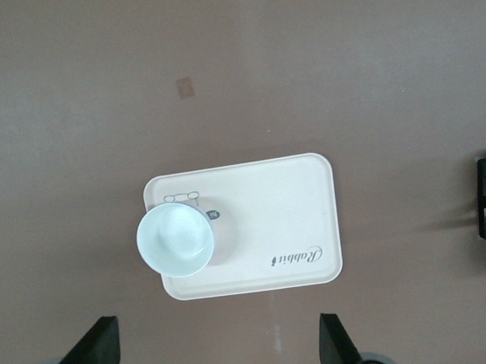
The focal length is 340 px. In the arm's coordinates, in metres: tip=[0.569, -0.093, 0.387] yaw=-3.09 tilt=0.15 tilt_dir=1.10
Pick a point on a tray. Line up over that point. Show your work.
Tray: pixel (271, 207)
Going straight down, the gripper lands at: (253, 179)
Error right in the image ≈ 0.028 m
Error up in the image ≈ -0.046 m
Image right, in the arm's axes = (cos(yaw), sin(yaw)) = (cos(-3.09), sin(-3.09)) = (-0.999, -0.052)
Image up, in the arm's axes = (-sin(yaw), cos(yaw)) = (0.052, -0.999)
Move = error right * image right + error up * image up = 0.028 * (-0.999, -0.052) + (-0.046) * (0.052, -0.999) = (-0.030, 0.044) m
Goal = tip + move = (0.569, -0.093) + (-0.030, 0.044) = (0.539, -0.049) m
Distance to move = sqrt((-0.030)^2 + 0.044^2) = 0.053 m
Lined up already (within 0.02 m)? 0.053 >= 0.02, so no
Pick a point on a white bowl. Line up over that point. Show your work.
White bowl: pixel (174, 233)
Going straight down, the gripper lands at: (253, 179)
Error right in the image ≈ -0.131 m
Error up in the image ≈ -0.086 m
Image right, in the arm's axes = (cos(yaw), sin(yaw)) = (cos(-3.09), sin(-3.09)) = (-0.999, -0.052)
Image up, in the arm's axes = (-sin(yaw), cos(yaw)) = (0.052, -0.999)
Move = error right * image right + error up * image up = -0.131 * (-0.999, -0.052) + (-0.086) * (0.052, -0.999) = (0.126, 0.093) m
Goal = tip + move = (0.569, -0.093) + (0.126, 0.093) = (0.695, 0.000) m
Distance to move = sqrt(0.126^2 + 0.093^2) = 0.157 m
Lined up already (within 0.02 m)? 0.157 >= 0.02, so no
